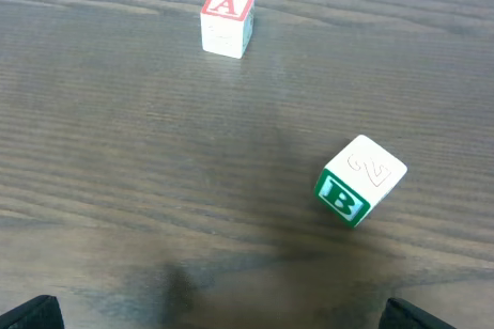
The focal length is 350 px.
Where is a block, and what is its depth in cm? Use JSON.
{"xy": [360, 175], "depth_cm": 17.1}
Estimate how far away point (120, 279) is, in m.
0.180
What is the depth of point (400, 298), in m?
0.174
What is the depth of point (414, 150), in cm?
21.2
